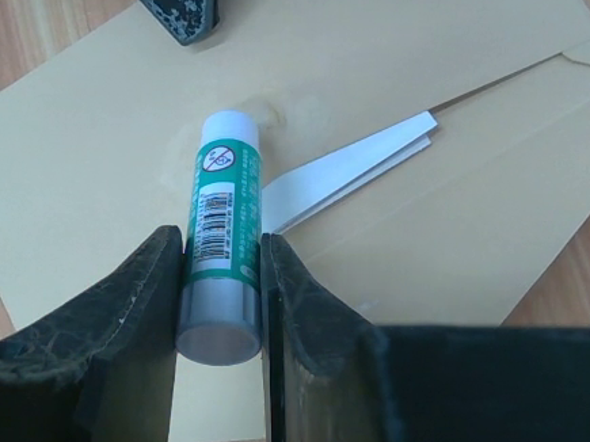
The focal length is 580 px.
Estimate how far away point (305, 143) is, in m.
0.195
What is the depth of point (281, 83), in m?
0.198
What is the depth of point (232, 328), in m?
0.123
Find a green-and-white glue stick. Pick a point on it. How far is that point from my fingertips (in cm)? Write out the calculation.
Where the fingertips would meet: pixel (220, 245), depth ≈ 14.9 cm
Green-and-white glue stick: pixel (219, 320), depth ≈ 12.3 cm
Forward = object depth − fingertip depth = 12.3 − 14.9 = -2.6 cm
Right of the fingertips ≈ 0.1 cm
Down from the fingertips ≈ 1.3 cm
Straight-line distance = √(forward² + right² + down²) = √((-2.6)² + 0.1² + 1.3²) = 2.9 cm
